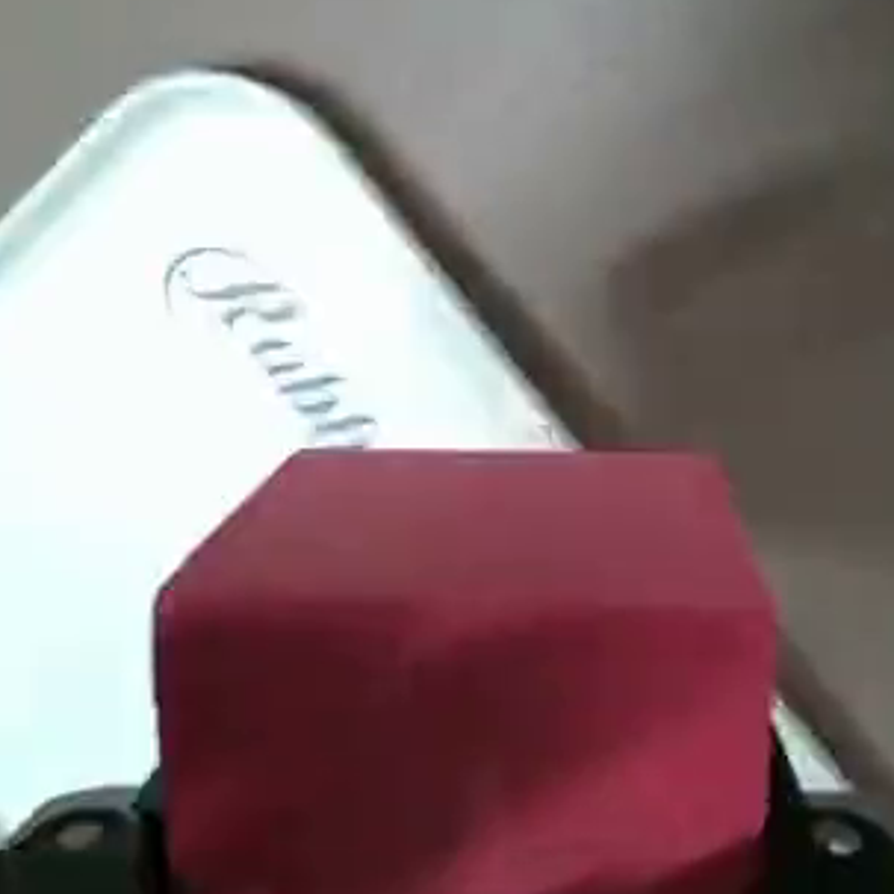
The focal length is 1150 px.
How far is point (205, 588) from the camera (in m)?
0.104
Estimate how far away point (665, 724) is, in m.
0.104
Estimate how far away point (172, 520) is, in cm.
26.5
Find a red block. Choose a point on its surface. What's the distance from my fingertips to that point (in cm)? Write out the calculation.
Where the fingertips would meet: pixel (496, 718), depth: about 15.6 cm
Red block: pixel (464, 683), depth: about 10.3 cm
Forward = object depth - fingertip depth = 10.3 - 15.6 = -5.3 cm
Right of the fingertips: about 0.0 cm
Down from the fingertips: about -2.0 cm
Straight-line distance = sqrt(forward^2 + right^2 + down^2) = sqrt((-5.3)^2 + 0.0^2 + (-2.0)^2) = 5.7 cm
